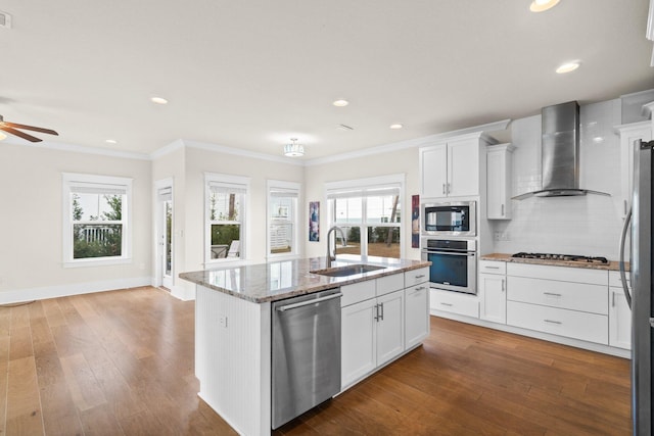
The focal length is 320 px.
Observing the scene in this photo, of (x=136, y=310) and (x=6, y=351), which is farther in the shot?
(x=136, y=310)

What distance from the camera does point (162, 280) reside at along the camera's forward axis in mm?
6406

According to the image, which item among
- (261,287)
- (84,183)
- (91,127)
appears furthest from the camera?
(84,183)

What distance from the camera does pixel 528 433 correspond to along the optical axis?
2.04 meters

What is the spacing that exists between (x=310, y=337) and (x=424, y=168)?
3.29 meters

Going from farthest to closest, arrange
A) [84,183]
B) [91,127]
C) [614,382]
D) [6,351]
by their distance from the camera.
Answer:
[84,183]
[91,127]
[6,351]
[614,382]

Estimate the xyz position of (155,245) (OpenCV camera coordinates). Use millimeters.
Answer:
(-3456, 557, 6453)

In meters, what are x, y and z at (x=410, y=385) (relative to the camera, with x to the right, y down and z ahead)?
(0.68, 1.37, 2.62)

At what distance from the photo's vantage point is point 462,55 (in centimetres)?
261

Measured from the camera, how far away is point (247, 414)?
196 centimetres

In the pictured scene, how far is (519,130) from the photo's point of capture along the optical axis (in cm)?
424

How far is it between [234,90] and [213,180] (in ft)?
8.73

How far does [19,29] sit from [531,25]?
355cm

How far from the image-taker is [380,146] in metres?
5.75

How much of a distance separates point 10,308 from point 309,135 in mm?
5197

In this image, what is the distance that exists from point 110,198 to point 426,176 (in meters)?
5.85

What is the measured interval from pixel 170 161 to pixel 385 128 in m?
3.91

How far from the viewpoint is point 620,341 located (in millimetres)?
3129

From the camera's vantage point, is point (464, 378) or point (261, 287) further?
point (464, 378)

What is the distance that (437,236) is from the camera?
445 centimetres

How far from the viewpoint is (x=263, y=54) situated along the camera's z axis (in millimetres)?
2598

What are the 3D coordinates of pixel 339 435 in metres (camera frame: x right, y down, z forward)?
(0.08, 1.37, 2.01)

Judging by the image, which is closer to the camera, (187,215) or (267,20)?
(267,20)
